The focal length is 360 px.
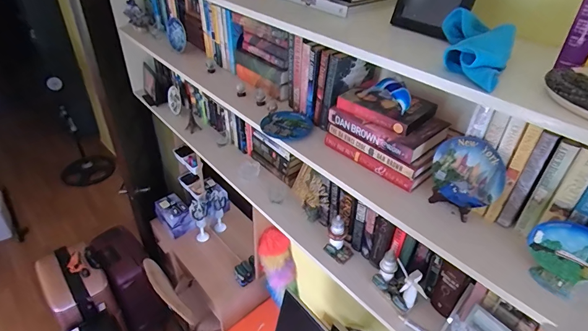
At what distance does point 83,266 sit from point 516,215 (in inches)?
71.52

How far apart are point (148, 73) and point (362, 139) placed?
118.1 centimetres

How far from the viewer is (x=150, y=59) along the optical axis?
1.529m

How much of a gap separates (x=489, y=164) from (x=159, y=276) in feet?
4.733

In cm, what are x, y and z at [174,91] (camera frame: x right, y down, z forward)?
(-49.2, -30.5, 149.8)

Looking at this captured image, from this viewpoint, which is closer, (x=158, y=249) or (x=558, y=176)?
(x=558, y=176)

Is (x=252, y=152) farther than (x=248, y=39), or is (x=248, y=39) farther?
(x=252, y=152)

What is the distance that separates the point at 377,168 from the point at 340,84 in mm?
228

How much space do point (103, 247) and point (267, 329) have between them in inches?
37.39

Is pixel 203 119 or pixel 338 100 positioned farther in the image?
pixel 203 119

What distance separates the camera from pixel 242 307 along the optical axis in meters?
1.853

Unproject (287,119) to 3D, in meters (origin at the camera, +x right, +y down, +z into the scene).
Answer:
(-0.017, -0.126, 0.990)

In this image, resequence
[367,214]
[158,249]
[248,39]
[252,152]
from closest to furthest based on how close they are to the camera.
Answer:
[367,214] → [248,39] → [252,152] → [158,249]

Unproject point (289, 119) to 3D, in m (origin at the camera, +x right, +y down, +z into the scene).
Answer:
(-0.012, -0.126, 0.990)

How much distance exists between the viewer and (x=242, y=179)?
4.225 feet

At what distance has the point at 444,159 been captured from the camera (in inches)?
28.19

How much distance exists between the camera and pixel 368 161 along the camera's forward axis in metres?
0.832

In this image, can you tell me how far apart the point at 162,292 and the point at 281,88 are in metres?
1.110

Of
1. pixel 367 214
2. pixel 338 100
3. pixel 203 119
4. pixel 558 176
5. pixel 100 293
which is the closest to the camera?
pixel 558 176

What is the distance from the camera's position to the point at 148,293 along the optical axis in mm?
1842

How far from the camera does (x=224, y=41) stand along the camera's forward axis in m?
1.167

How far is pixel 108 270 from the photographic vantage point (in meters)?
1.846

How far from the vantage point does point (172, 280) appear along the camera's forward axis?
7.023 ft
